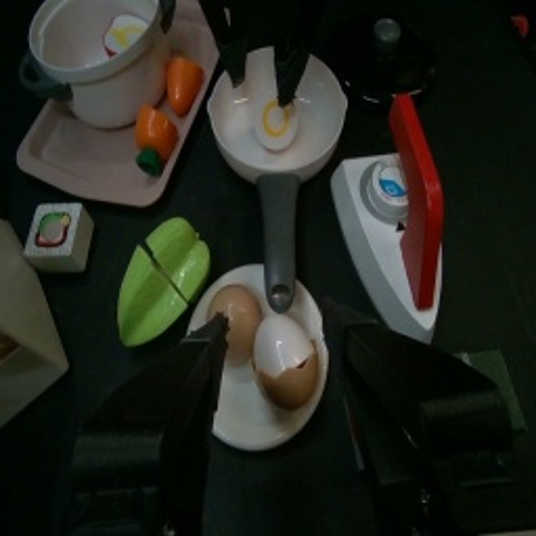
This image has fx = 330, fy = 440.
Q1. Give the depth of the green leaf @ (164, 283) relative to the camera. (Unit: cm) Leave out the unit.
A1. 22.3

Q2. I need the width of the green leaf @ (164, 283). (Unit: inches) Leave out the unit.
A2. 2.0

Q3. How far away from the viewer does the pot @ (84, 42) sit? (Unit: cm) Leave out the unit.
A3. 33.5

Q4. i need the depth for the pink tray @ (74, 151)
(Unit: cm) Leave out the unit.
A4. 32.2

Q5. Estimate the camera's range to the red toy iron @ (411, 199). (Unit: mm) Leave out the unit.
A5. 219

